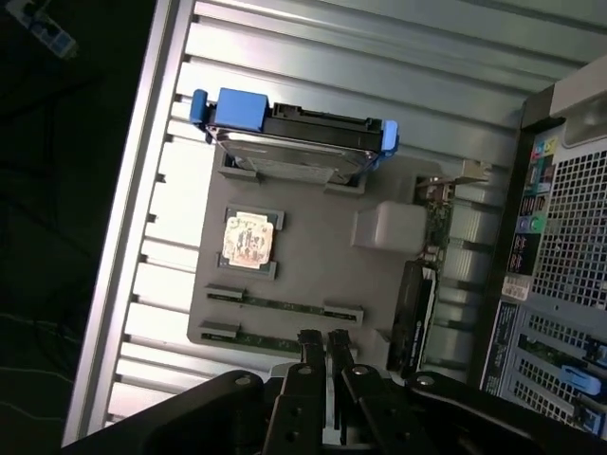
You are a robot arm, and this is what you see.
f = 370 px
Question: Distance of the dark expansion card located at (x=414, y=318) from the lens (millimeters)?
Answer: 286 mm.

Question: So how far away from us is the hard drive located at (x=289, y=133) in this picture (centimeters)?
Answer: 20.8 cm.

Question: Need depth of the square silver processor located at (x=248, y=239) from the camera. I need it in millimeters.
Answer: 340 mm.

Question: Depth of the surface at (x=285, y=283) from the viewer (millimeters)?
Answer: 353 mm.

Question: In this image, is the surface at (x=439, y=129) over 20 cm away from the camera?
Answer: Yes.

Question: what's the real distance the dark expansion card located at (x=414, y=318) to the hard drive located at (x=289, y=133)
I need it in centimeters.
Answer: 17.1 cm.

